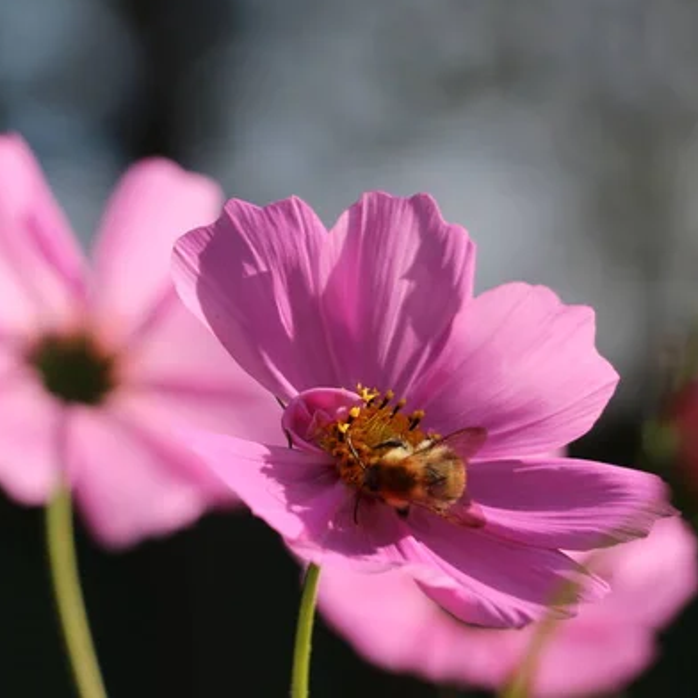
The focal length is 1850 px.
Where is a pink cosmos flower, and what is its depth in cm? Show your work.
Position in the image: (428, 371)
Opposite edges: (214, 225), (602, 584)
Apparent size = sqrt((602 - 214)^2 + (584 - 225)^2) = 529 px
True size: about 6.6 cm
Distance from the camera = focal length * true size / apparent size = 1850 * 6.6 / 529 = 23.1 cm
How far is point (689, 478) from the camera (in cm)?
34.8
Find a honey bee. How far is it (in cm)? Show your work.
Position in the image: (424, 474)
Opposite edges: (362, 478), (467, 470)
Apparent size = sqrt((467 - 362)^2 + (478 - 470)^2) = 105 px
True size: about 1.3 cm
Distance from the camera = focal length * true size / apparent size = 1850 * 1.3 / 105 = 22.9 cm
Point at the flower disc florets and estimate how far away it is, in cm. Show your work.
Position in the image: (371, 435)
Opposite edges: (333, 456), (422, 412)
Apparent size = sqrt((422 - 333)^2 + (456 - 412)^2) = 99 px
True size: about 1.4 cm
Distance from the camera = focal length * true size / apparent size = 1850 * 1.4 / 99 = 26.2 cm
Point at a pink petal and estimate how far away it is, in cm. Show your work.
Position in the image: (303, 503)
Opposite edges: (182, 431), (401, 563)
Apparent size = sqrt((401 - 182)^2 + (563 - 431)^2) = 256 px
True size: about 3.0 cm
Distance from the camera = focal length * true size / apparent size = 1850 * 3.0 / 256 = 21.7 cm
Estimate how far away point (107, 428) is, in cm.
30.4
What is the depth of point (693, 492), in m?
0.347
